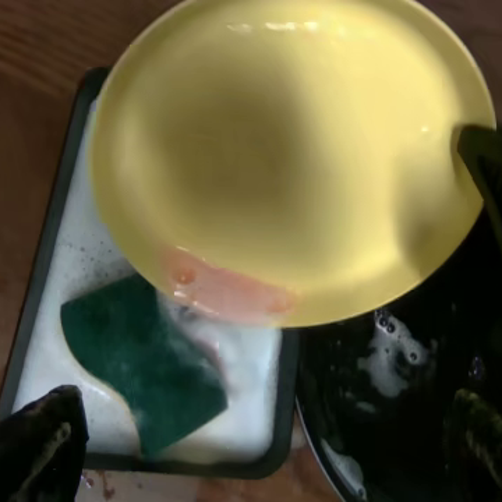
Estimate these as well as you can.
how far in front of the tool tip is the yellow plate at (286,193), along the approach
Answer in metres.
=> 0.152
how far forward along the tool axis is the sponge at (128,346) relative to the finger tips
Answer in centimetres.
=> 17.2
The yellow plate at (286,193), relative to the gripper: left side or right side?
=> right
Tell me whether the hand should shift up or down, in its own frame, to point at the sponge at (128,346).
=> down
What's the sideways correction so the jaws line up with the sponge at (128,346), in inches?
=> 3.6 left
